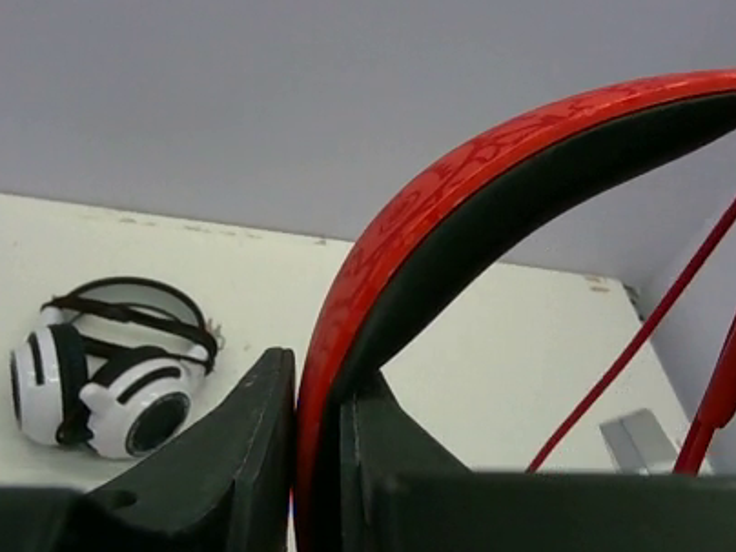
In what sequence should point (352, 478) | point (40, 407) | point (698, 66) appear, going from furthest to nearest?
1. point (698, 66)
2. point (40, 407)
3. point (352, 478)

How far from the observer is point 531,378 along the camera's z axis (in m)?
0.831

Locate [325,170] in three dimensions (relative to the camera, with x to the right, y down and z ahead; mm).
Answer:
(-49, -120, 811)

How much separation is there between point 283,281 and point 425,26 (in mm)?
314

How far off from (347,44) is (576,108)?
62.4 centimetres

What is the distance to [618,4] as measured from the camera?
0.713 meters

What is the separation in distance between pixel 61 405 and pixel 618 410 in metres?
0.609

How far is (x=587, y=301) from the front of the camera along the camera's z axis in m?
0.962

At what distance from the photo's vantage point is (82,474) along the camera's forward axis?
0.586 m

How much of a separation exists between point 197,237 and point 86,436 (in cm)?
31.3

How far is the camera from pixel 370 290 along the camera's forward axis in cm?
11.0

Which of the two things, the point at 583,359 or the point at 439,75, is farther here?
the point at 583,359

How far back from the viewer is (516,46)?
731 millimetres

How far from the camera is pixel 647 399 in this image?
0.867 m

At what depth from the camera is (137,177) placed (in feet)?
2.563

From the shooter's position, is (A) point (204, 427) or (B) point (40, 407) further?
(B) point (40, 407)

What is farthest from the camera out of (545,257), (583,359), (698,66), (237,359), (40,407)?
(545,257)

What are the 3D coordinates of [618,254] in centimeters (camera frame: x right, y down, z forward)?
(34.1, -3.0, 97.9)

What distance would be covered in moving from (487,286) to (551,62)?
29.2 centimetres

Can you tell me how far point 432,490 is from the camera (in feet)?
0.115

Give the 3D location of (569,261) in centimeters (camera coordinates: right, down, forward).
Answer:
(27.4, -2.0, 97.9)

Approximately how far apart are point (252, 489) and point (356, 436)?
21 millimetres

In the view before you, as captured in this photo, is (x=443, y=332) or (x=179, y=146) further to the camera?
(x=443, y=332)
